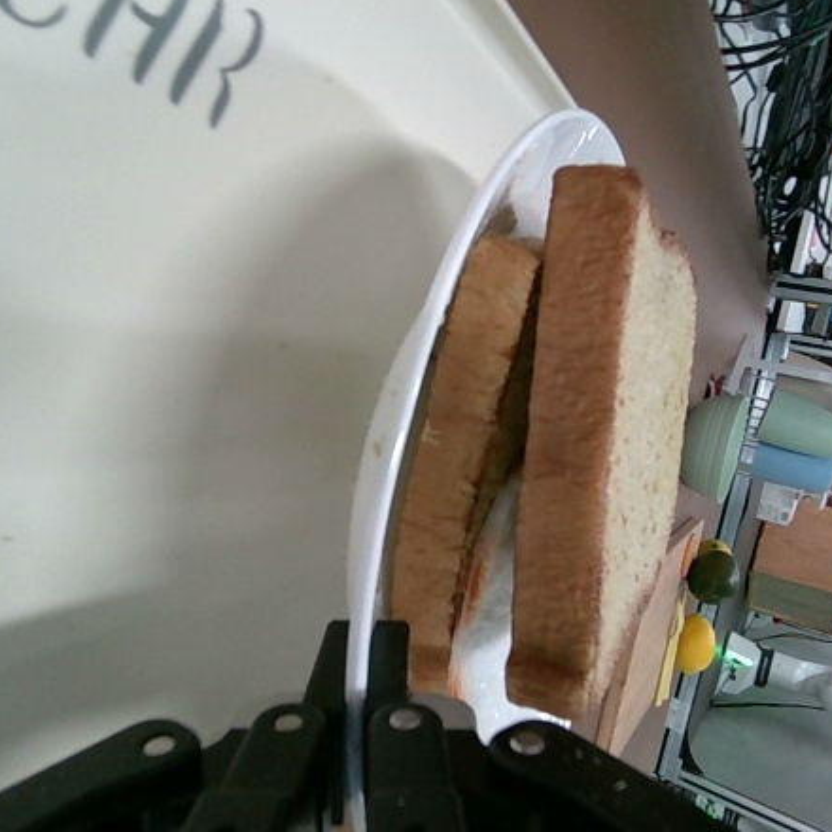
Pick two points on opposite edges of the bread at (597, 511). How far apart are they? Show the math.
Physical size ≈ 12.7 cm
Opposite edges: (577, 718), (631, 170)
Apparent size = √((631 − 577)² + (718 − 170)²) = 551 px
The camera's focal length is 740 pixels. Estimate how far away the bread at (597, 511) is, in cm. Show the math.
Distance from the camera = focal length × physical size / apparent size = 740 × 12.7 / 551 = 17.1 cm
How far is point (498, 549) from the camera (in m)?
0.191
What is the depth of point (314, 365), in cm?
21.6
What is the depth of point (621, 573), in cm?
18.5
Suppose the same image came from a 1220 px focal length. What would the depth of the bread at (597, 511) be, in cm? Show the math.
Distance from the camera = focal length × physical size / apparent size = 1220 × 12.7 / 551 = 28.1 cm
